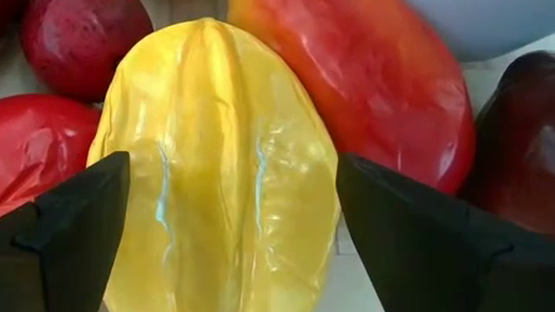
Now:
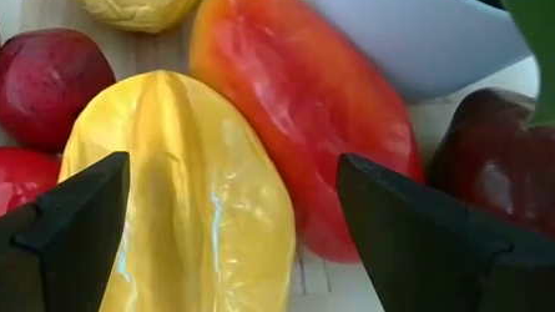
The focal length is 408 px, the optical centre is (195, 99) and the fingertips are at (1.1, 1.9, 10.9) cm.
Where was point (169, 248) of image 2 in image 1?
[213, 199]
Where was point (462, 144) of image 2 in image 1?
[513, 106]
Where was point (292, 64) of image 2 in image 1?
[342, 15]
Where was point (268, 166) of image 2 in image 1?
[316, 122]
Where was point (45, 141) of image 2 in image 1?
[83, 88]
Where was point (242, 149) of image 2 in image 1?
[290, 103]
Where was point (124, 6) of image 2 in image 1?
out of view
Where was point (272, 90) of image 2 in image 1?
[321, 42]
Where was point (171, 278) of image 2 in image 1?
[213, 230]
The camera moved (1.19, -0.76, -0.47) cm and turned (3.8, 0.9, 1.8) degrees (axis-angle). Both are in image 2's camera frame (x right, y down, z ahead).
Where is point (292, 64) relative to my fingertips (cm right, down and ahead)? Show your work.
Same point in image 1: (342, 15)
Lens distortion: small
Without the rotation = (342, 15) rotated by (-3.8, -0.9, -1.8) degrees = (331, 39)
Parallax in x = 331 - 292 = 39 px
Pixels from centre = 331 - 195 = 136 px
Depth = (focal length * move right - pixels from centre * move ahead) / parallax = (408 * 1.19 - 136 * (-0.47)) / 39 = (485.52 - (-63.92)) / 39 = 549.44 / 39 = 14.1 cm
Right of the camera = (x - centre x) * depth / focal length = (292 - 195) * 14.1 / 408 = 3.4 cm
Down from the camera = (y - centre y) * depth / focal length = (64 - 99) * 14.1 / 408 = -1.2 cm
From the fingertips = (right, down, depth) - fingertips = (3.4, -1.2, 14.1) - (1.1, 1.9, 10.9) = (2.3, -3.1, 3.2) cm
Between the fingers? no
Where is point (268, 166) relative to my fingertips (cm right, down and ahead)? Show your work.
Same point in image 1: (316, 122)
Lens distortion: small
Without the rotation = (316, 122) rotated by (-3.8, -0.9, -1.8) degrees = (311, 145)
Parallax in x = 311 - 268 = 43 px
Pixels from centre = 311 - 195 = 116 px
Depth = (focal length * move right - pixels from centre * move ahead) / parallax = (408 * 1.19 - 116 * (-0.47)) / 43 = (485.52 - (-54.52)) / 43 = 540.04 / 43 = 12.6 cm
Right of the camera = (x - centre x) * depth / focal length = (268 - 195) * 12.6 / 408 = 2.3 cm
Down from the camera = (y - centre y) * depth / focal length = (166 - 99) * 12.6 / 408 = 2.1 cm
From the fingertips = (right, down, depth) - fingertips = (2.3, 2.1, 12.6) - (1.1, 1.9, 10.9) = (1.2, 0.2, 1.7) cm
Between the fingers? maybe
